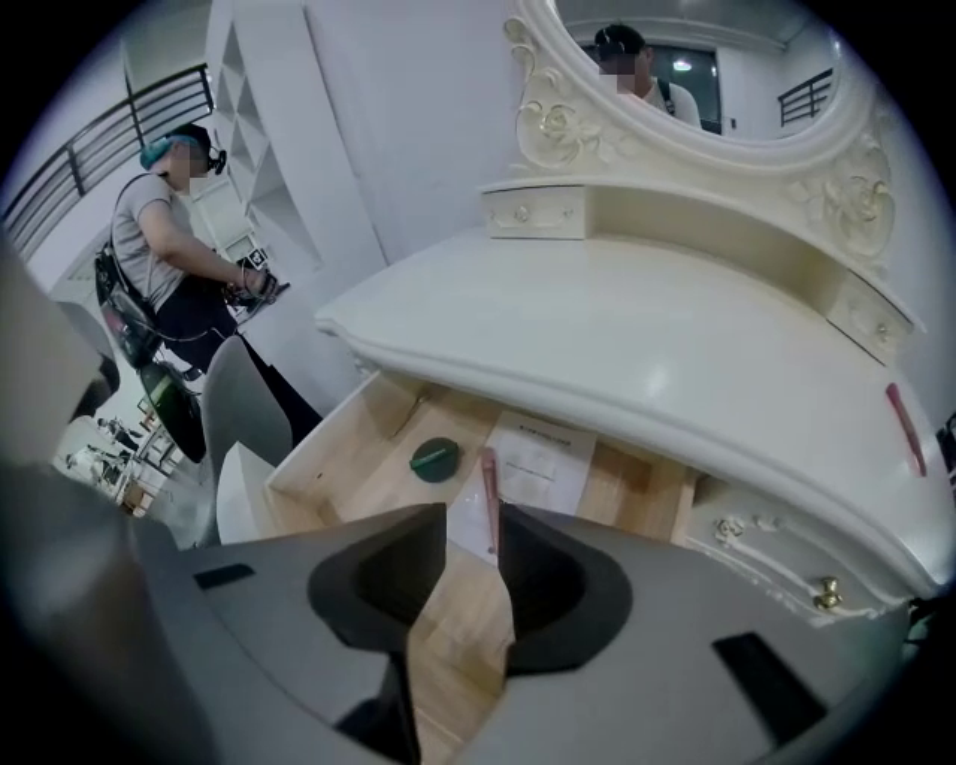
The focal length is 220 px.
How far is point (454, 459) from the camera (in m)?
0.240
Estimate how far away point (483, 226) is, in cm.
48.1
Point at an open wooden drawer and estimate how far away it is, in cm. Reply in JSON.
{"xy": [350, 450], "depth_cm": 24.9}
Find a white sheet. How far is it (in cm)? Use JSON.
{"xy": [538, 456], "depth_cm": 22.5}
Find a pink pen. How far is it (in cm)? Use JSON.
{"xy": [492, 502], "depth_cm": 20.3}
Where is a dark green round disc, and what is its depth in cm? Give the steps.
Location: (435, 459)
Endpoints: (425, 479), (445, 439)
Size in pixels = √((445 − 425)² + (479 − 439)²) = 45 px
Real size ≈ 4.9 cm
Distance = focal length × real size / size in pixels = 220 × 4.9 / 45 = 24.0 cm
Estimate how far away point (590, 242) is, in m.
0.269
